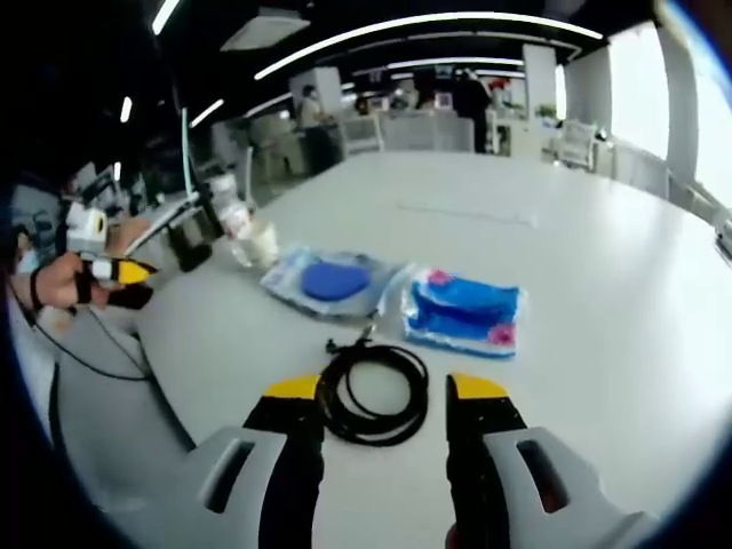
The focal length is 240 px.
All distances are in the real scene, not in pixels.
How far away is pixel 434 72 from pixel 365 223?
3306 mm

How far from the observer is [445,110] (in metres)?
2.61

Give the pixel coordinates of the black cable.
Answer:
(373, 395)

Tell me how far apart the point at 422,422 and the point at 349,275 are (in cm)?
22.0

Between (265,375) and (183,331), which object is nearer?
(265,375)

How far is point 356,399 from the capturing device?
0.21 meters

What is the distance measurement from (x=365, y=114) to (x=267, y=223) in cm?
265.1

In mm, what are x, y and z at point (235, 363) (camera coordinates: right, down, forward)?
(-181, 120, 253)

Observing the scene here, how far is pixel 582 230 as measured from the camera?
364 millimetres

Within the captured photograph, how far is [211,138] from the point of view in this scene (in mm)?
3153

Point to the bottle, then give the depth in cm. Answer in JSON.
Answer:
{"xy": [231, 216], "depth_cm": 36.3}

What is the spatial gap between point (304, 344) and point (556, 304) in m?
0.32

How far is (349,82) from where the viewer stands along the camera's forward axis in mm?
2915

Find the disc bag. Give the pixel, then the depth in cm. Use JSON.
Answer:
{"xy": [335, 280], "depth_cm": 33.6}

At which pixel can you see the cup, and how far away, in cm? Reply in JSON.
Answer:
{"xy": [259, 244], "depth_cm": 34.9}

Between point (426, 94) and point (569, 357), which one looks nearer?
point (569, 357)

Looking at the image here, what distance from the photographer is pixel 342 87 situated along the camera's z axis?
3023 mm

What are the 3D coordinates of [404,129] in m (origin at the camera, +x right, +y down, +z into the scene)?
(0.132, -0.685, 1.054)

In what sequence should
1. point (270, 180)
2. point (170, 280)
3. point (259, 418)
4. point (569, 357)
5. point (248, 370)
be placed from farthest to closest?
point (270, 180)
point (170, 280)
point (248, 370)
point (569, 357)
point (259, 418)

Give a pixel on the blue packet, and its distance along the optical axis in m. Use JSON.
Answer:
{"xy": [463, 311], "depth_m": 0.258}

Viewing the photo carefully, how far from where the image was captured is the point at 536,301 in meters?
0.26

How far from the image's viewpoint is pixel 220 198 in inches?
13.79
